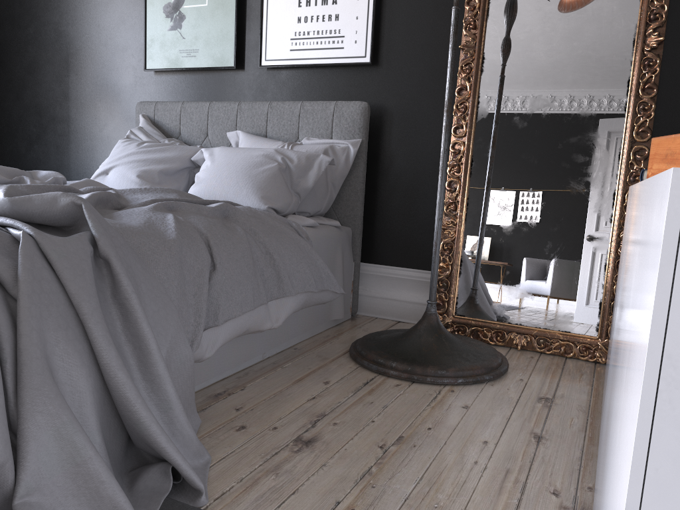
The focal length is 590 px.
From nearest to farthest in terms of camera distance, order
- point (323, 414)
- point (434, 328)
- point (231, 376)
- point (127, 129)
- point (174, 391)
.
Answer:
point (174, 391)
point (323, 414)
point (231, 376)
point (434, 328)
point (127, 129)

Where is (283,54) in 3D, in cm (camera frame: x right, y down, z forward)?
(-36, -134, 372)

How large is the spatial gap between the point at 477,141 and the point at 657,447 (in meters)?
2.94

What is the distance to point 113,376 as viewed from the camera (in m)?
1.48

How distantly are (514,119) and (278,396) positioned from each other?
6.30ft

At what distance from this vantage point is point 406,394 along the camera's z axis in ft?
7.85

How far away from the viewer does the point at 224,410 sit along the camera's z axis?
214 centimetres

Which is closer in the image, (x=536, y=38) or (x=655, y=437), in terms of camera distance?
(x=655, y=437)

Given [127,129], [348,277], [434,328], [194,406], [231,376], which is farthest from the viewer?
[127,129]

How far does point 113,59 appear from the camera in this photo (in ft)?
14.4

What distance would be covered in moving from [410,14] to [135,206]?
1953 millimetres

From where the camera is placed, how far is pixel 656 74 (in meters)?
2.81

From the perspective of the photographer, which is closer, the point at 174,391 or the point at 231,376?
the point at 174,391

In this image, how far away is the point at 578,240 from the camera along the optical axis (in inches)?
118

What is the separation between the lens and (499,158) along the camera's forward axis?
3152 millimetres

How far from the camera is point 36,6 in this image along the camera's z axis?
183 inches

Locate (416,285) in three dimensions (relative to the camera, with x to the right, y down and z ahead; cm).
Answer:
(46, 12, 355)

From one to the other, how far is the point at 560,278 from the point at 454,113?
105 cm

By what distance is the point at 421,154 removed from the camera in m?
3.46

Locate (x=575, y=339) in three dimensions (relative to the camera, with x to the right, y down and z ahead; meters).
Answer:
(1.20, 0.37, 2.99)

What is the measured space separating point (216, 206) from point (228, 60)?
5.76ft

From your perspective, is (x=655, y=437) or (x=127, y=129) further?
(x=127, y=129)

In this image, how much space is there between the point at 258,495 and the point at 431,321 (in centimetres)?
144
